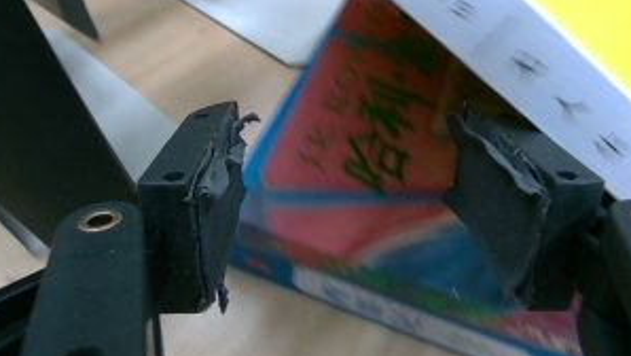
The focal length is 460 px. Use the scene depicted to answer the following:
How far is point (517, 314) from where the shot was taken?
0.446 feet

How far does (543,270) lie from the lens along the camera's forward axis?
0.074 meters

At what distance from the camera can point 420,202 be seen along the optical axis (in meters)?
0.156

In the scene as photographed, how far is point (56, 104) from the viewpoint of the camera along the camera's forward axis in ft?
0.434

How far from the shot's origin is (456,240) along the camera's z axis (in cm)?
14.9

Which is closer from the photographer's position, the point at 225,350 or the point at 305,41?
the point at 225,350

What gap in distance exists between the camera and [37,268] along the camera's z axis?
0.607 feet

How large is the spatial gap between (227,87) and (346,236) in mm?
136

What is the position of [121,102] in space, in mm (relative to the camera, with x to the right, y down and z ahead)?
(-101, -39, 238)

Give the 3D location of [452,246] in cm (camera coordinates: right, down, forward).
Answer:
(4.3, 2.2, 14.7)

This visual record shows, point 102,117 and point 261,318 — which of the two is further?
point 102,117

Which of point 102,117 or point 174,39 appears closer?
point 102,117

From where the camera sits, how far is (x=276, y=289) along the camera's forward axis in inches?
7.29

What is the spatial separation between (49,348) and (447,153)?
142 mm

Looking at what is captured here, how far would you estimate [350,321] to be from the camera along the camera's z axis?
0.179 metres

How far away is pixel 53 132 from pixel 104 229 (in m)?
0.082

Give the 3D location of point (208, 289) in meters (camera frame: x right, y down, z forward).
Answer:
(-0.020, 0.020, 0.086)

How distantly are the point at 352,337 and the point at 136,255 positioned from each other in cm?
12.5

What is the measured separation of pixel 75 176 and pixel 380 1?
0.478 ft

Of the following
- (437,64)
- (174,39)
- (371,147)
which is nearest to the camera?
(371,147)

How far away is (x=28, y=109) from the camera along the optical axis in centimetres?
12.7

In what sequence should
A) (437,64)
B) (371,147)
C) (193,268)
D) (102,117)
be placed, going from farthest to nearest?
(102,117), (437,64), (371,147), (193,268)

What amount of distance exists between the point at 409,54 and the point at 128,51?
0.167 metres
